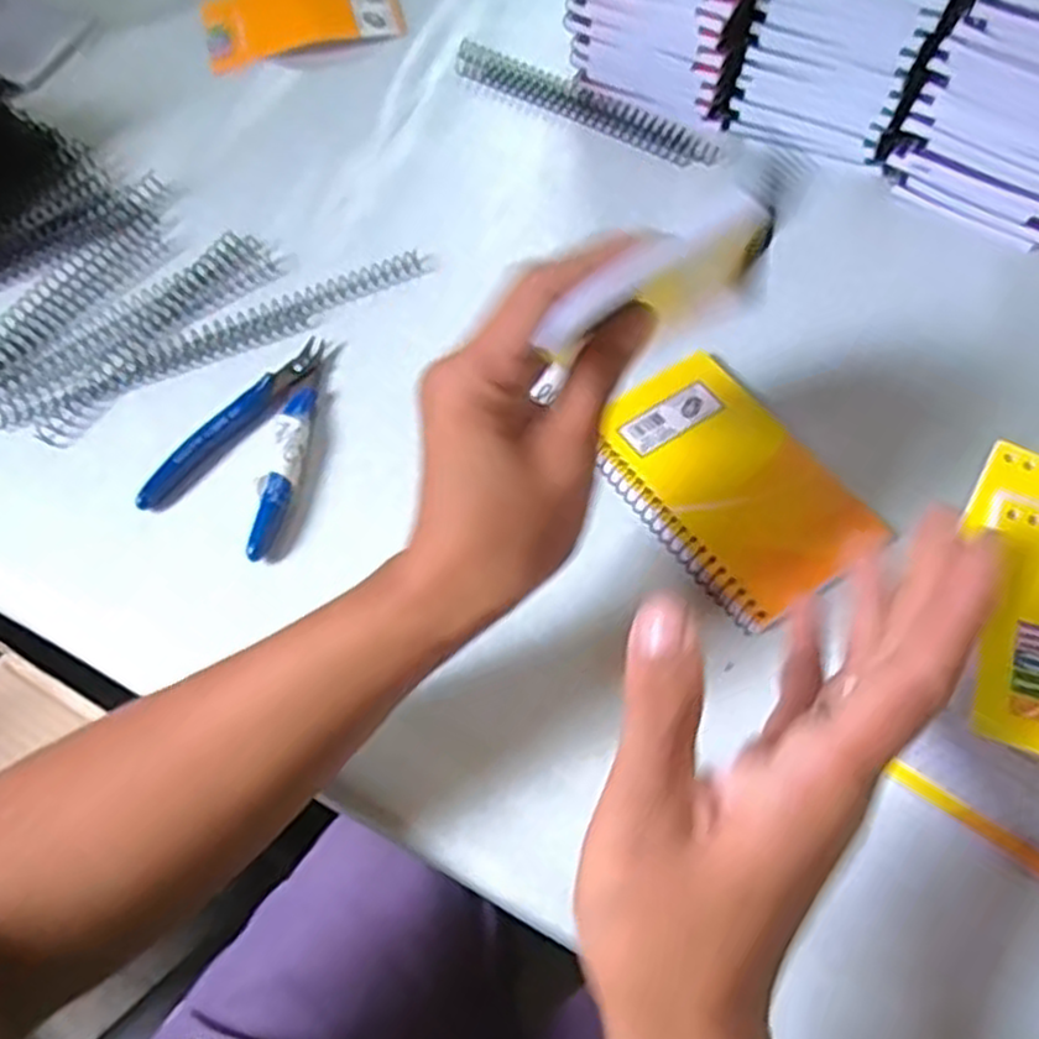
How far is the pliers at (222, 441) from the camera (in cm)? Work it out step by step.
Edge pixels: (135, 505), (323, 341)
Physical size parallel to the image plane ≈ 12.2 cm
Size in pixels = √((323 − 135)² + (505 − 341)²) = 249 px
Focal length ≈ 900 px
Distance = focal length × physical size ÷ size in pixels = 900 × 12.2 ÷ 249 = 44.1 cm
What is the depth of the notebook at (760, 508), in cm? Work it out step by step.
Edge pixels: (629, 389), (821, 588)
Physical size parallel to the image plane ≈ 12.9 cm
Size in pixels = √((821 − 629)² + (588 − 389)²) = 277 px
Distance = focal length × physical size ÷ size in pixels = 900 × 12.9 ÷ 277 = 41.9 cm
